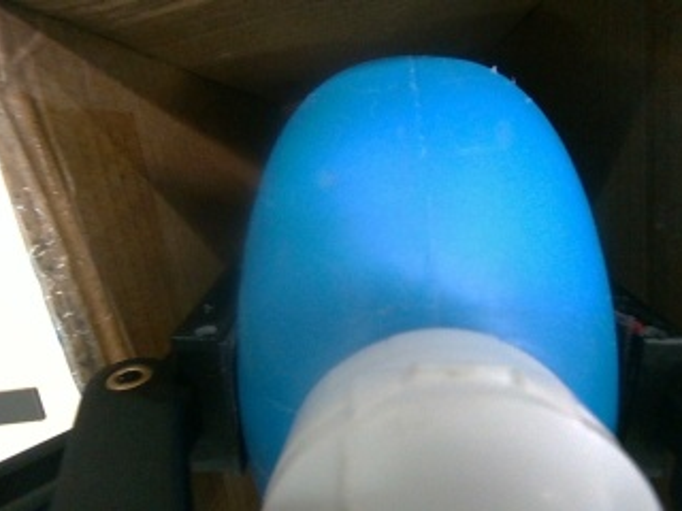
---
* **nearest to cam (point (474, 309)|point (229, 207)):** Point (474, 309)
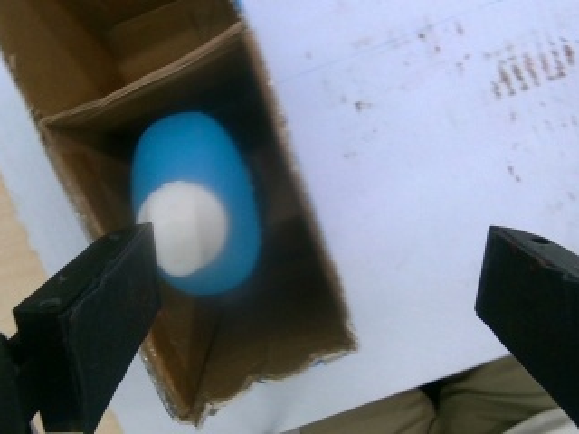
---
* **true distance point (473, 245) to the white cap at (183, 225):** 29 cm
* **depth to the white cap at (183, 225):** 14 cm
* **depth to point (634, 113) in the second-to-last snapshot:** 8 cm
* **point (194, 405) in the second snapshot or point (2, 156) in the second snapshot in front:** Point (194, 405) in the second snapshot
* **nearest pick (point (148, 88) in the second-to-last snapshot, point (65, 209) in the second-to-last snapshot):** Point (65, 209) in the second-to-last snapshot
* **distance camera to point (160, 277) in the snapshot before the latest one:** 8 cm
